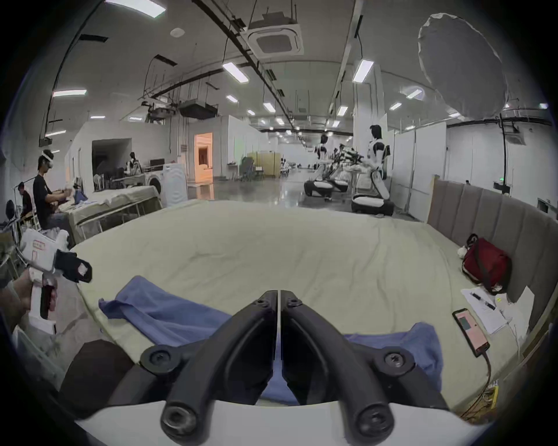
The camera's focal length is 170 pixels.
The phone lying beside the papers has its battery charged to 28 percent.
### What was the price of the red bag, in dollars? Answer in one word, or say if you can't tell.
Unknown

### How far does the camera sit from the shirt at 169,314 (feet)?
0.9 feet

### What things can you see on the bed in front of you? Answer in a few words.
Blue cloth, red bag, phone, papers, pen

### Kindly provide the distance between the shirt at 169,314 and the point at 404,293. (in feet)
1.9 feet

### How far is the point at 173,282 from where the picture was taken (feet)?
1.2 feet

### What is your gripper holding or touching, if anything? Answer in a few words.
Possibly the blue cloth; it's unclear

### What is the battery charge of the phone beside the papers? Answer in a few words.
28 percent

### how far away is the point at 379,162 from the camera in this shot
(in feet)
6.7 feet

